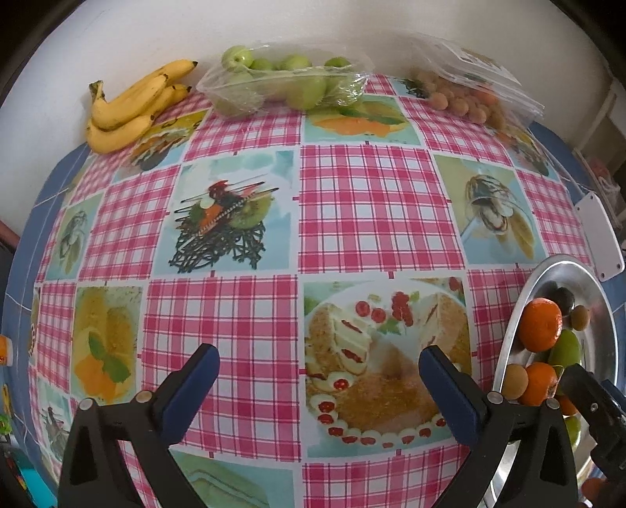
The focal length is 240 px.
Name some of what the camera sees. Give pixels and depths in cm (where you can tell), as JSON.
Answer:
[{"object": "checked tablecloth", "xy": [372, 211], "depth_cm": 17.1}, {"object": "bowl", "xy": [603, 313]}]

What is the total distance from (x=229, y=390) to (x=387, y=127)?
265mm

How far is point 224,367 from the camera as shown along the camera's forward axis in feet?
0.45

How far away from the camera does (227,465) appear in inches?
4.46

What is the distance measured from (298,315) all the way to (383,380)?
0.07 metres

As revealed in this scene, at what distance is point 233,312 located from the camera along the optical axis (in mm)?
149

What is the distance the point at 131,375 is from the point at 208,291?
9.9 cm

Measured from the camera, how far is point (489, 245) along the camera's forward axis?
0.524 feet

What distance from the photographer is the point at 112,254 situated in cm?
16.9

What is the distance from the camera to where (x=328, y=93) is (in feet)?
0.62

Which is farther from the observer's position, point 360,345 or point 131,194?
point 131,194

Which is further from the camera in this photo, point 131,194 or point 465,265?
point 131,194

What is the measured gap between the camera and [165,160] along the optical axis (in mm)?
204

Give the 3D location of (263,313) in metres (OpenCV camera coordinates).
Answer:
(-0.034, 0.024, 0.148)

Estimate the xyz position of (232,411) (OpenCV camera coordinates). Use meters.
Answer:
(-0.053, 0.086, 0.127)

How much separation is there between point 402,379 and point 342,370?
0.04 meters

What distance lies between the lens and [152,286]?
15.7 centimetres

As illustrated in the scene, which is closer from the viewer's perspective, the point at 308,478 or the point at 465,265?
the point at 308,478
